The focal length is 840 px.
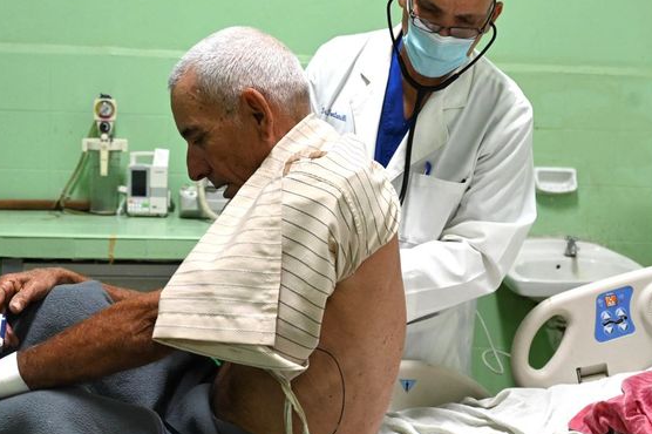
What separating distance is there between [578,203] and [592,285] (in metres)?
1.40

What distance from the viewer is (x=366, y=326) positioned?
1291 mm

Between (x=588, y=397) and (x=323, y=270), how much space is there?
967mm

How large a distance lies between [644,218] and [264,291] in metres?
2.62

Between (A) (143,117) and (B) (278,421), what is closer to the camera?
(B) (278,421)

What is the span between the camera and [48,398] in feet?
3.88

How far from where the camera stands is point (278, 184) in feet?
3.86

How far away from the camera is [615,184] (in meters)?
3.33

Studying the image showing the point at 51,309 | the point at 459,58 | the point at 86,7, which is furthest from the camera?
the point at 86,7

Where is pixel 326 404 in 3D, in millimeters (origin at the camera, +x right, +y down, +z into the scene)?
(1, 284, 1282)

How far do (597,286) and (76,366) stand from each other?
126cm

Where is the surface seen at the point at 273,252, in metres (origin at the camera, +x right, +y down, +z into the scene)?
(-0.07, 0.05, 1.13)

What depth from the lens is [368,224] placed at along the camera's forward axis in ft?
4.04

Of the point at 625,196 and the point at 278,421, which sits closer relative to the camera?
the point at 278,421

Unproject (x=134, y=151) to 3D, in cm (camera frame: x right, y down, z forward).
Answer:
(-71, -24, 313)

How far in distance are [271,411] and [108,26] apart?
7.25 feet

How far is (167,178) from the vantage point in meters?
3.07

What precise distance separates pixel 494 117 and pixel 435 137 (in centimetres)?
16

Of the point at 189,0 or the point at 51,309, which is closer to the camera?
the point at 51,309

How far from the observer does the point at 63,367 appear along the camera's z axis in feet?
4.03

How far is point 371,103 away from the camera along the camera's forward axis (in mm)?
2019

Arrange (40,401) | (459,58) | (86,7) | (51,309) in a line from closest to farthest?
1. (40,401)
2. (51,309)
3. (459,58)
4. (86,7)

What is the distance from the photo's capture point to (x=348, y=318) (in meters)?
1.26
